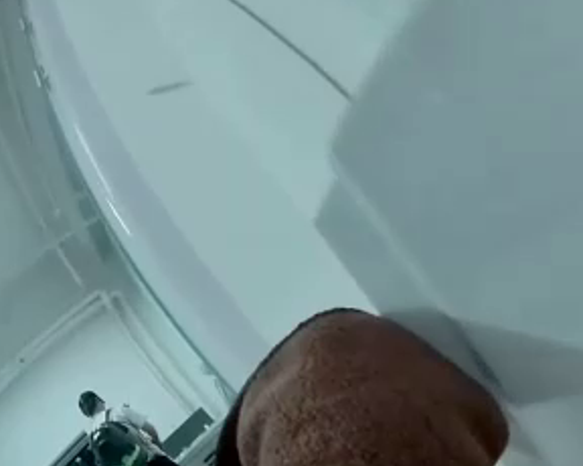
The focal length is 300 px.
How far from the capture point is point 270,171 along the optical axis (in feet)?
2.147

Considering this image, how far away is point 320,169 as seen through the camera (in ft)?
1.763

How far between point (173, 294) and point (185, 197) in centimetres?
18.0

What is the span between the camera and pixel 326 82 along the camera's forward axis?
1.498 ft

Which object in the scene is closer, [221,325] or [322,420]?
[322,420]

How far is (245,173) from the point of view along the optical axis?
666mm

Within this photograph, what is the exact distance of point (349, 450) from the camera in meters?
0.069

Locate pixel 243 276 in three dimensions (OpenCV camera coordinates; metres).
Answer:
(-0.084, 0.073, 0.563)

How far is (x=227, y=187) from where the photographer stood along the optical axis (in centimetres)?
64.0

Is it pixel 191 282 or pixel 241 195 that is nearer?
pixel 191 282

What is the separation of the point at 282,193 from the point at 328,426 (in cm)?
59.2

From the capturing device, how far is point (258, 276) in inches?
22.41

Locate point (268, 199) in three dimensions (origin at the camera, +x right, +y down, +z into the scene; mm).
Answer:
(-46, -65, 649)

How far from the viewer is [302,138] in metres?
0.543

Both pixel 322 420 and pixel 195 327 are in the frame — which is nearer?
pixel 322 420

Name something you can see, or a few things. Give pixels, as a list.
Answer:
- cloth [371, 414]

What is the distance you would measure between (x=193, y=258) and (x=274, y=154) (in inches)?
9.20

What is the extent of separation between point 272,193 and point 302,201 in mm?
74
